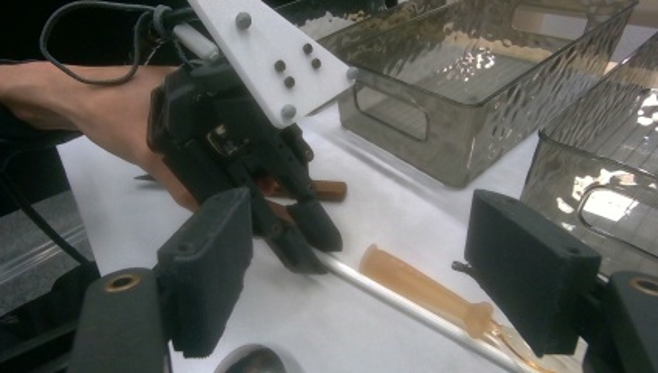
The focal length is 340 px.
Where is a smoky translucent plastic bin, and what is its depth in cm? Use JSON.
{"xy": [590, 188], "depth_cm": 17.9}
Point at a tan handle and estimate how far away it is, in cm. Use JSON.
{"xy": [382, 268], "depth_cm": 21.2}
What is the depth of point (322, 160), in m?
0.320
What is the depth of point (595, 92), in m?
0.221
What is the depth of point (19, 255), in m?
1.159
